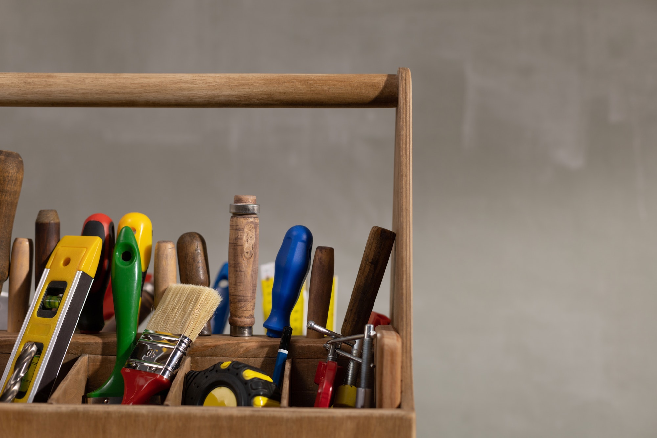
[request] 5.8 centimetres of clearance, enough for the wooden chisel handle at [242, 264]? (yes/no)
[reply] yes
[request] Figure out the length of the tape measure. (Unit: centimetres) Roughly is fine. Digits only.
[reply] 7
[request] The blue handled tool at [289, 277]: how wide, in centimetres? Roughly is fine. Digits only.
[reply] 3
[request] i need the depth for the wooden chisel handle at [242, 264]
(Unit: centimetres) Roughly is fine. Digits only.
[reply] 66
[request] Give the depth of the paint brush relative to the camera. (Unit: centimetres) Roughly is fine. Digits only.
[reply] 59
